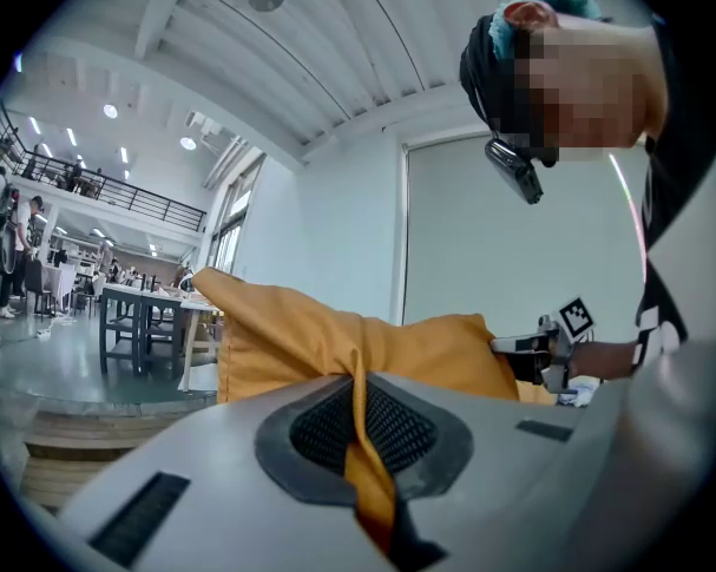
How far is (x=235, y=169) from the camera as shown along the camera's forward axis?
4.075 m

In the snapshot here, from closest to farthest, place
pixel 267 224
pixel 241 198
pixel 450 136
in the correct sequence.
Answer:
pixel 450 136 < pixel 267 224 < pixel 241 198

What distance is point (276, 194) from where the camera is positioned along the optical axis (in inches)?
77.27

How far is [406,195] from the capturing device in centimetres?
119.3

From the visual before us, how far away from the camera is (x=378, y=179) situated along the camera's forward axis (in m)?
1.150

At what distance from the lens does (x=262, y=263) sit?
1.840 meters

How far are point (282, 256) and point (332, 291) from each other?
763 mm

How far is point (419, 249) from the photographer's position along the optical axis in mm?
1110

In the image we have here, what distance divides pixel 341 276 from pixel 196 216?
7267 millimetres

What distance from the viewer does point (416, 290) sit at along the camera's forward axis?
108.1 cm

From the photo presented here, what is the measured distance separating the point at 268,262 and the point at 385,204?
135.9 centimetres

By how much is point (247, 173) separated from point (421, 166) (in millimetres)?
5539

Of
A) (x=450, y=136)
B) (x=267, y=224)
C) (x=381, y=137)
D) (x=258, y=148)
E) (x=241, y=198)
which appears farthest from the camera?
(x=241, y=198)

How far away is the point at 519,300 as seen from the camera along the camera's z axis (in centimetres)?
76.0

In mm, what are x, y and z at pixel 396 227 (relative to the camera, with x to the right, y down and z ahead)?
(242, -365, 1054)

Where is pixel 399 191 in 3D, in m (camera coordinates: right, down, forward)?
(0.281, -0.639, 1.100)

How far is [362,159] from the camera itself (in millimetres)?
1266

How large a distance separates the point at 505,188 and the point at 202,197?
829.7 centimetres

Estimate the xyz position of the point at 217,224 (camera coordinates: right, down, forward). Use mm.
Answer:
(-4598, -1993, 4722)

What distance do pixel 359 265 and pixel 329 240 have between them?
365 millimetres

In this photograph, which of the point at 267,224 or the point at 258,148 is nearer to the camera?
the point at 258,148

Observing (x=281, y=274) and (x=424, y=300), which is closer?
(x=424, y=300)

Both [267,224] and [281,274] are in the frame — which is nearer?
[281,274]
